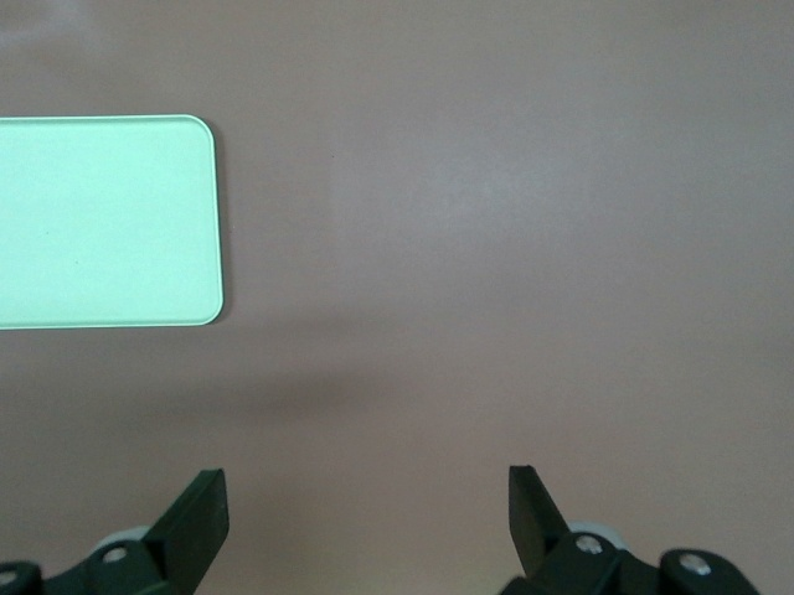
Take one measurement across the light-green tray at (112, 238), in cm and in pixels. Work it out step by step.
Actual span ≈ 26.8 cm
Opposite edges: (107, 116), (111, 326)
Span in the image = sqrt((111 - 107)^2 + (326 - 116)^2) = 210 px
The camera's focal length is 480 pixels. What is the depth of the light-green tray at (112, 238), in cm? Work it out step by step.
Distance from the camera = focal length * actual span / span in the image = 480 * 26.8 / 210 = 61.3 cm
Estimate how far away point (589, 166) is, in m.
0.61
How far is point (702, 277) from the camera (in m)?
0.63
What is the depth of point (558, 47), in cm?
59.6
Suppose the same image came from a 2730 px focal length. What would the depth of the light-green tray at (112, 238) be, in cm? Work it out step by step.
Distance from the camera = focal length * actual span / span in the image = 2730 * 26.8 / 210 = 348.4 cm
